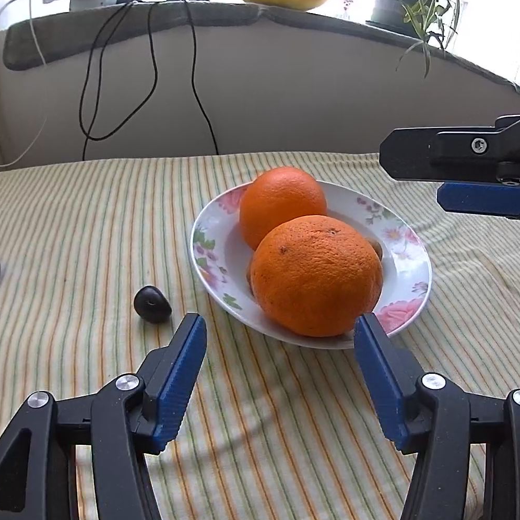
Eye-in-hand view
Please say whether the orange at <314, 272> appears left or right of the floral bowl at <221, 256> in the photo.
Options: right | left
right

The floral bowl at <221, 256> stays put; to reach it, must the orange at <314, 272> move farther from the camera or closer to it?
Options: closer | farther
farther

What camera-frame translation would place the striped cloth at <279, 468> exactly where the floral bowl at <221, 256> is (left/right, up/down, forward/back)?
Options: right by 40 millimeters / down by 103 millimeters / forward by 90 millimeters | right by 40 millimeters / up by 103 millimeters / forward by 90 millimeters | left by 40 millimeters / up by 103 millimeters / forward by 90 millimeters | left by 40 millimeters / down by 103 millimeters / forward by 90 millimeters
left by 40 millimeters / up by 103 millimeters / forward by 90 millimeters

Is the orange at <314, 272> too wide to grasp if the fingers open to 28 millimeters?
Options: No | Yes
Yes

